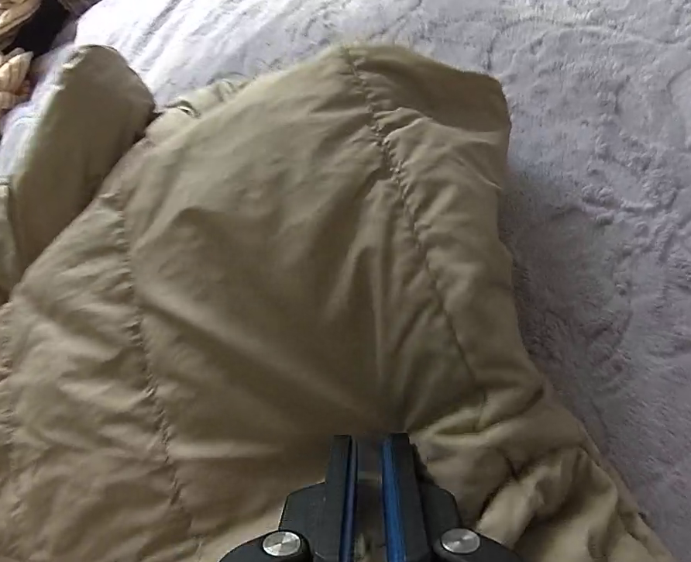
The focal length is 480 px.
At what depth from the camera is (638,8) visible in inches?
6.26

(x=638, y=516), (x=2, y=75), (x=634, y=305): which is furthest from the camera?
(x=2, y=75)

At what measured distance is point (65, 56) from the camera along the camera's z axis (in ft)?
1.631

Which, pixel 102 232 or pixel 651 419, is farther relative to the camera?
pixel 102 232

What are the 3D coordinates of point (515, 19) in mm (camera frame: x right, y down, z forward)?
(76, -123, 186)

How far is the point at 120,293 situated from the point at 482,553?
131 millimetres

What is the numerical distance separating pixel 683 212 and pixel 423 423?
0.114 metres

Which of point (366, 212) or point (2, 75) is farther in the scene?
point (2, 75)

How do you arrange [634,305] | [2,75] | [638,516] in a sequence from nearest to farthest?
[638,516] → [634,305] → [2,75]

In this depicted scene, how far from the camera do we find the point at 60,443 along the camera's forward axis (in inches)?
5.33

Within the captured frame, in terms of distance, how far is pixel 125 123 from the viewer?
0.217 meters

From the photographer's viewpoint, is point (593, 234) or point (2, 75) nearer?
point (593, 234)

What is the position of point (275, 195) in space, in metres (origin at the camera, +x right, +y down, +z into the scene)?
(-0.019, -0.023, 0.125)

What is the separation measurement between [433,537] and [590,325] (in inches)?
3.36

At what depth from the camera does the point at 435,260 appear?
4.16 inches

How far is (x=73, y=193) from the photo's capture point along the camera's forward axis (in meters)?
0.214

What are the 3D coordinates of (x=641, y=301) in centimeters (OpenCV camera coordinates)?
(8.9, 0.4, 12.4)

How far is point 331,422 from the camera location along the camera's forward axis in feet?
0.369

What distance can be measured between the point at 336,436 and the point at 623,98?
0.162 metres

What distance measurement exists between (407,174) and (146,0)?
0.488 m

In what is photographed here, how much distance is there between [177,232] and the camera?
13.7 cm

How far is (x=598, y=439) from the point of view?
0.373 feet

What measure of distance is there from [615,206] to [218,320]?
13.1 centimetres
